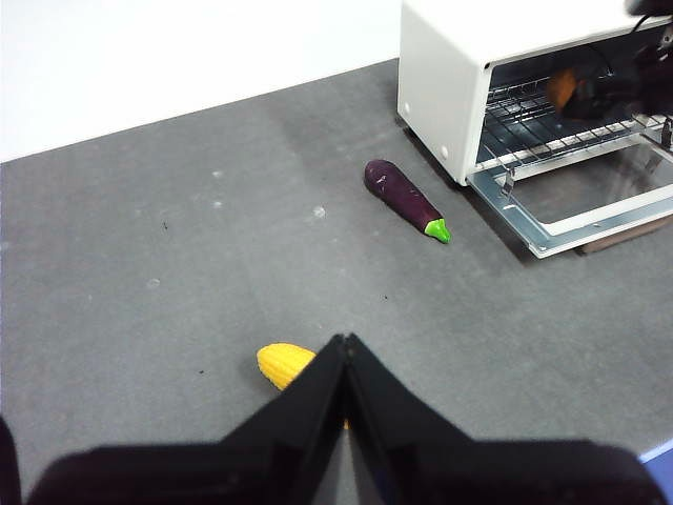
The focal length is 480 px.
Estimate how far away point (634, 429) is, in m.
0.43
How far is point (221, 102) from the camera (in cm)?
86.4
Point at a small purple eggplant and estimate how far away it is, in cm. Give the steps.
Position in the image: (386, 181)
Edge pixels: (398, 212), (418, 191)
Size in the image = sqrt((418 - 398)^2 + (212 - 191)^2) = 29 px
Actual size ≈ 3.8 cm
Distance = focal length * actual size / size in the image = 480 * 3.8 / 29 = 62.9 cm
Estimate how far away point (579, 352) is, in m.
0.49
